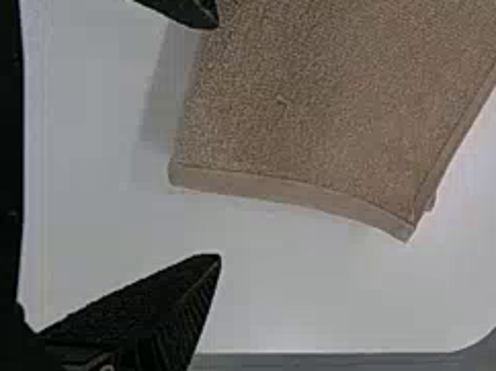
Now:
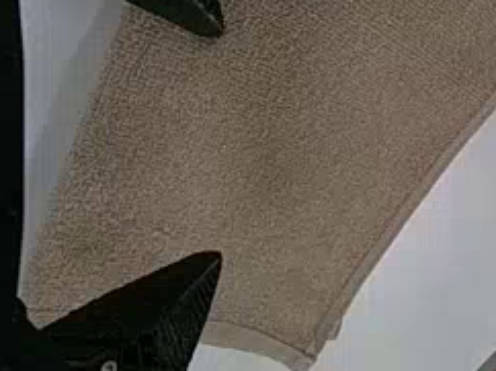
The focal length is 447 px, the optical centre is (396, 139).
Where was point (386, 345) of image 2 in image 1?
out of view
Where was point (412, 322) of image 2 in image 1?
out of view
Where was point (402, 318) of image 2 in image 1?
out of view
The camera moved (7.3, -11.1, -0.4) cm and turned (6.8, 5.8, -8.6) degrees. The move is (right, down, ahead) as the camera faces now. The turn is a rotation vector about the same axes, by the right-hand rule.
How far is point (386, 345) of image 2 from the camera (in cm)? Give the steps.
Same point in image 1: out of view, so can't triangulate
Depth ≈ 32.5 cm
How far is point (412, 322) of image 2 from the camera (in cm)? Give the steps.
Same point in image 1: out of view, so can't triangulate
Depth ≈ 32.3 cm
